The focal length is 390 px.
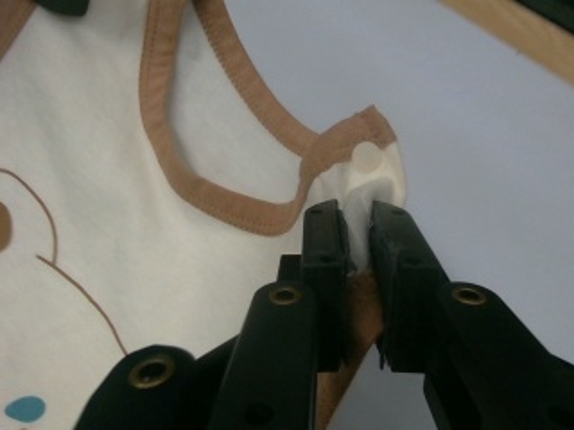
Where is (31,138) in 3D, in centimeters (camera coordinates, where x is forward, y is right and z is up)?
(17.2, -10.8, 3.2)

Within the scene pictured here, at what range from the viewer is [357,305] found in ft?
0.278

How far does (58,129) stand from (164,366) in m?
0.147

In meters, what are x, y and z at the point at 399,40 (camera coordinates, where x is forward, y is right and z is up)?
(0.305, 0.090, 0.140)

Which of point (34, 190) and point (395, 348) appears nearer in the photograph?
point (395, 348)

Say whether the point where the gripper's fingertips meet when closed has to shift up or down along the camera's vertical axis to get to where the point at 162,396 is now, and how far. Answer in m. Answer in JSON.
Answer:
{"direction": "down", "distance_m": 0.018}

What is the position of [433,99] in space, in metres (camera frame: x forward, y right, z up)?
(0.270, 0.104, 0.082)

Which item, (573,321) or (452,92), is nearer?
(573,321)

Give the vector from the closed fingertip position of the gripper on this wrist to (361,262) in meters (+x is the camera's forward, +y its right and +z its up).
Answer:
(-0.019, 0.001, -0.005)

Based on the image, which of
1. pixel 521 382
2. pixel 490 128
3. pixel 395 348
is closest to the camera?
pixel 521 382

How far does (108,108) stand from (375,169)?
12.3 centimetres

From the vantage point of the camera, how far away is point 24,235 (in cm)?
17.7

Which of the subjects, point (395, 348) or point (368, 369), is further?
point (368, 369)

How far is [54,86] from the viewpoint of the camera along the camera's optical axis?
6.54 inches

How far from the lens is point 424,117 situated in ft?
0.855

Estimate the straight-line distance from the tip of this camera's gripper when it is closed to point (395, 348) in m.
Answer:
0.042

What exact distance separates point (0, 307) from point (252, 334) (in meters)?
0.163

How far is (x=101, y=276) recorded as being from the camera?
167mm

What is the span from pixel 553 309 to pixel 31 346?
0.244m

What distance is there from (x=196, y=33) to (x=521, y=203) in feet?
0.657

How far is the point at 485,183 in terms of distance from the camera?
0.760 ft

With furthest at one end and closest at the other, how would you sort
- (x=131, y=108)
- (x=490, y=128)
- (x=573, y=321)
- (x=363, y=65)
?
(x=363, y=65), (x=490, y=128), (x=573, y=321), (x=131, y=108)

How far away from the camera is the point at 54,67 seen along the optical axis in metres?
0.163

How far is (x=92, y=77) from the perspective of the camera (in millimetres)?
164

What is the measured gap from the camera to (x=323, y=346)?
0.248ft

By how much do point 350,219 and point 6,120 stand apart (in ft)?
0.528

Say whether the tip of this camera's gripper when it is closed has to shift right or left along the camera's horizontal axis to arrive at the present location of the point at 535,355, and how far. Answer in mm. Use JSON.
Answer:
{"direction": "right", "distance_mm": 18}
